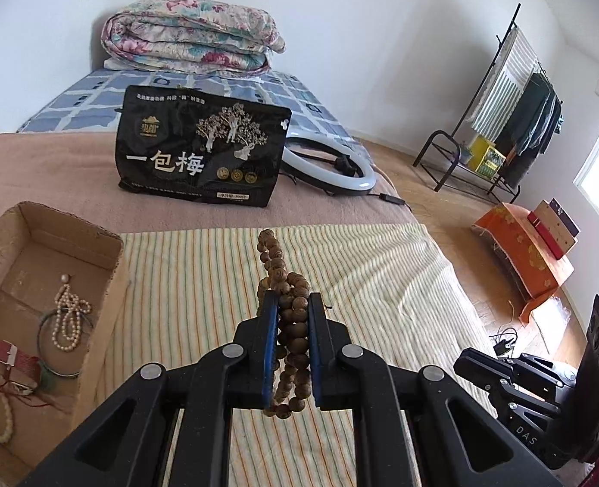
[INFO] nearer the camera, the black snack bag at (x=204, y=150) or the cardboard box at (x=74, y=228): The cardboard box.
[INFO] nearer the camera, the spot at (x=228, y=349) or the spot at (x=418, y=322): The spot at (x=228, y=349).
[INFO] nearer the camera, the striped cloth at (x=376, y=271) or the folded floral quilt at (x=191, y=38): The striped cloth.
[INFO] nearer the camera, the spot at (x=472, y=234) or the spot at (x=226, y=111): The spot at (x=226, y=111).
[INFO] nearer the camera, the spot at (x=350, y=244) or the spot at (x=192, y=208): The spot at (x=192, y=208).
[INFO] real distance the black snack bag at (x=204, y=150) to the folded floral quilt at (x=191, y=38): 0.80 m.
[INFO] the spot at (x=435, y=290) depth from viewpoint: 0.41 m.
